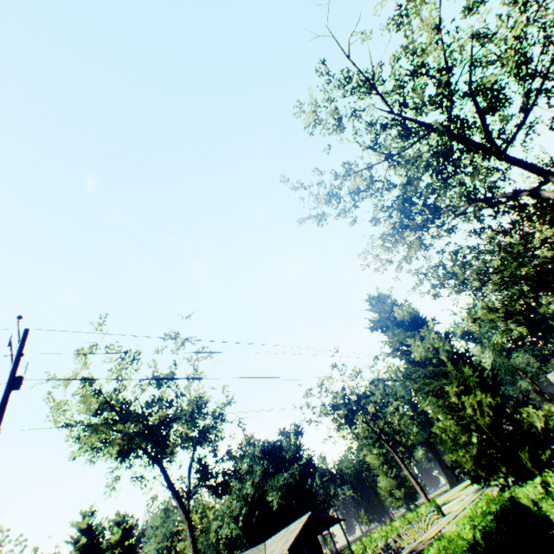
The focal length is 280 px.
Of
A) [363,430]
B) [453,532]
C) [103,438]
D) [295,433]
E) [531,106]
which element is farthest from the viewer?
[363,430]

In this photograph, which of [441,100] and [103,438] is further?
[103,438]

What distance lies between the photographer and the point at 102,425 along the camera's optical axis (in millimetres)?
21938

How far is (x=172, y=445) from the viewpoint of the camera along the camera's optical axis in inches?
1138

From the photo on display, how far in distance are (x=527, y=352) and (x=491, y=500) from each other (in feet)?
277

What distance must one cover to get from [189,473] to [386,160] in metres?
28.7

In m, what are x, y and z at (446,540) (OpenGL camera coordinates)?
(5.26, -8.20, -8.62)

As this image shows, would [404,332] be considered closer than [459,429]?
No

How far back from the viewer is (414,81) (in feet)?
48.0

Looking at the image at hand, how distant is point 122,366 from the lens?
73.3ft

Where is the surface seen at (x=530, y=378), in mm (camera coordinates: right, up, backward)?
(67755, -27218, -74125)

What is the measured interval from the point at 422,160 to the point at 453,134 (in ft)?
12.2

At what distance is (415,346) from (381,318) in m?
3.83

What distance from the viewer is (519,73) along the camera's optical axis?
1283 cm

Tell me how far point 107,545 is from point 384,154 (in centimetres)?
7480

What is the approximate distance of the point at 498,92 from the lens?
12664 mm

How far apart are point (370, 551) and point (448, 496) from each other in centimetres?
3365

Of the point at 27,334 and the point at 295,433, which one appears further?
the point at 295,433

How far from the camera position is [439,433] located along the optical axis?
18297mm

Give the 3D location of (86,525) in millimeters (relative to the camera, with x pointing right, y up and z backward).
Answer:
(-34876, -45680, -50844)

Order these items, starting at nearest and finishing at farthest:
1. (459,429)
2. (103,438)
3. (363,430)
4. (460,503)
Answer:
1. (459,429)
2. (103,438)
3. (460,503)
4. (363,430)

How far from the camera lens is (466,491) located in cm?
4972

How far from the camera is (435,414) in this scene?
63.6ft
